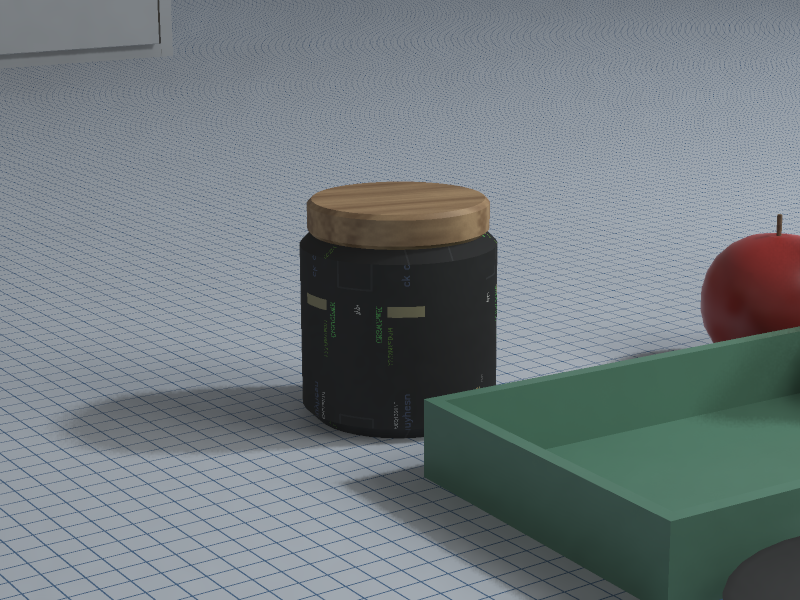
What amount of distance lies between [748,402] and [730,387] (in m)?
0.01

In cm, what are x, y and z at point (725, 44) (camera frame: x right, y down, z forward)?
(44.8, -35.2, 228.7)

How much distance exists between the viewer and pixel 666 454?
682 millimetres

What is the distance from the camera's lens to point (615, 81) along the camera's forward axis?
1.90 meters

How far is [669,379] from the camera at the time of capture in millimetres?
717

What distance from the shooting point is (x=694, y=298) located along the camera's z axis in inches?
37.04

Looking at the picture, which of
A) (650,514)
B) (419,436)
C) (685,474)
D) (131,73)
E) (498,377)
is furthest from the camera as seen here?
(131,73)

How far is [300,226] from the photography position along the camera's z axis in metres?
1.14

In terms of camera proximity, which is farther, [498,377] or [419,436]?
[498,377]

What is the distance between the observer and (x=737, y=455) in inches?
26.79

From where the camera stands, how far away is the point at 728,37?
238.0 centimetres

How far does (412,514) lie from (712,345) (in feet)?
0.58

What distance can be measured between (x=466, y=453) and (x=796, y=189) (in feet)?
2.27

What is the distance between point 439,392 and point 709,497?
128 mm

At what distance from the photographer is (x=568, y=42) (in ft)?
7.62

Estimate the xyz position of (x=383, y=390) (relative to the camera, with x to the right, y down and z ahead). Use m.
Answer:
(-0.007, 0.038, 0.701)

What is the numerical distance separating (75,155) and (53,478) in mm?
794

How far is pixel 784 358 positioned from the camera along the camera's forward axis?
0.75 metres

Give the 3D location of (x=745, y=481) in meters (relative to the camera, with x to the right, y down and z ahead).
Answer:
(0.136, 0.071, 0.652)

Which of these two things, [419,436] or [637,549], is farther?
[419,436]

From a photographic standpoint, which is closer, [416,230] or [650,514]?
[650,514]

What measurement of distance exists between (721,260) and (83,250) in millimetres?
451

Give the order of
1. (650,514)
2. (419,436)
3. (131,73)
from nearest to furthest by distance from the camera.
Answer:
(650,514) → (419,436) → (131,73)
